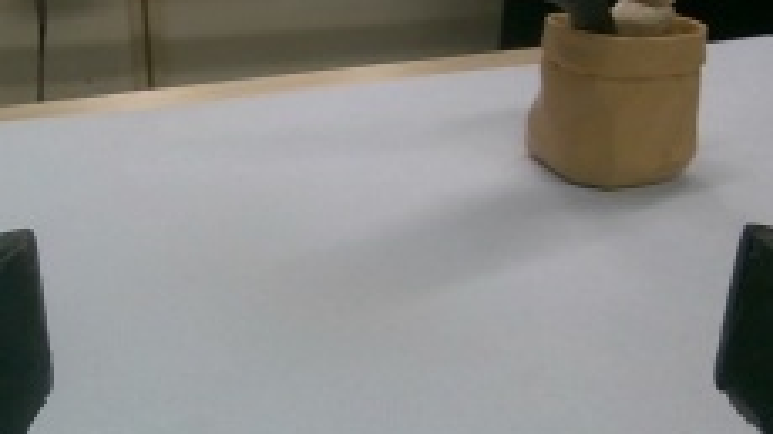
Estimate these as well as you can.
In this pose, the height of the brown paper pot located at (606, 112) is 72mm.
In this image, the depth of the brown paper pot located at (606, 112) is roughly 347mm.
